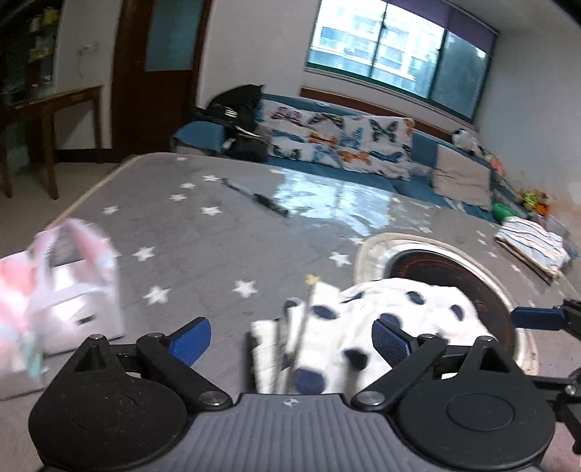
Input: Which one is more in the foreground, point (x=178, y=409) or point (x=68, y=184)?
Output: Point (x=178, y=409)
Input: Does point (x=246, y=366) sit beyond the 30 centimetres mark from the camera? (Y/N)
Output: N
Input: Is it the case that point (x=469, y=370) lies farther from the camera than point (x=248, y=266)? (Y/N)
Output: N
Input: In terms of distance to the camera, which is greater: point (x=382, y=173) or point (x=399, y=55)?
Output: Point (x=399, y=55)
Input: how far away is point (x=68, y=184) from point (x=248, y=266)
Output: 229.5 centimetres
